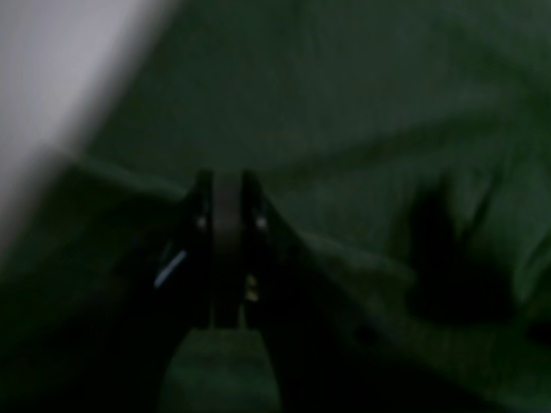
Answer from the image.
What's the depth of the spot at 72,86 in this frame?
Answer: About 13.0 centimetres from the camera.
Estimate the camera's range to the spot at 500,109.
Answer: The spot at 500,109 sits about 21.7 centimetres away.
Between the spot at 73,129 and the spot at 217,249, how far is it?
Answer: roughly 7.8 centimetres
What distance is the spot at 217,249 from the camera at?
Answer: Maybe 9.6 centimetres.
Compute the depth of the spot at 73,129 in camera coordinates.
Answer: It's 12.8 centimetres away.
Quick one: depth of the spot at 56,99?
Answer: Around 12.7 centimetres.
What's the 3D distance the spot at 56,99 to the spot at 500,109?
Answer: Best guess: 21.9 centimetres.
The spot at 43,131 — depth?
Answer: 12.4 centimetres from the camera.
